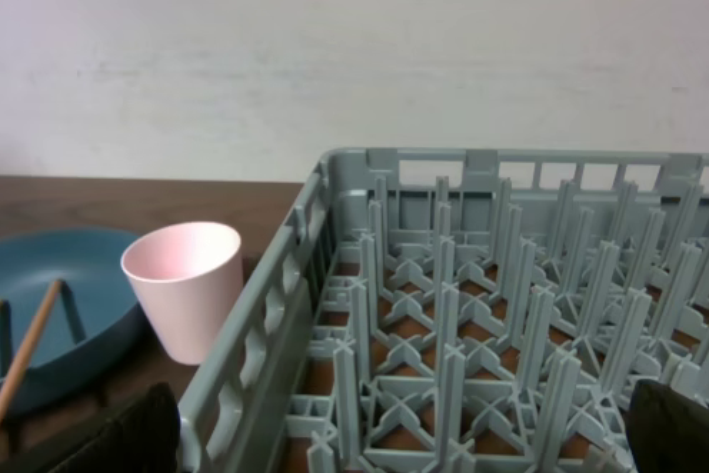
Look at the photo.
[request] To get the wooden chopstick seen at (30,340) onto the dark-blue plate seen at (7,269), is the required image direction down or up? Format: JSON
[reply] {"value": "up"}
[request] To close up the space between the gripper and the dark-blue plate seen at (7,269), which way should the gripper move sideways? Format: JSON
[reply] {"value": "left"}
[request] Are the gripper's fingertips right or left of the wooden chopstick seen at (30,340) from this viewpoint? Format: JSON
[reply] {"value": "right"}
